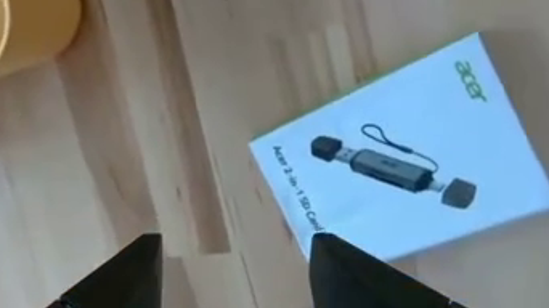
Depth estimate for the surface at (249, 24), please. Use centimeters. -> The depth is 28.1 centimeters.
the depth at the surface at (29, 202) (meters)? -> Approximately 0.348 meters.
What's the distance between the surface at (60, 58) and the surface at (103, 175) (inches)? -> They're about 3.1 inches apart.
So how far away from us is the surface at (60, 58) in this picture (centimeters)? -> Estimated at 31.6 centimeters.
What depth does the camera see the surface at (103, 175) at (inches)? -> I'd estimate 12.8 inches.
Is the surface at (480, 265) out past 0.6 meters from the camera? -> No.
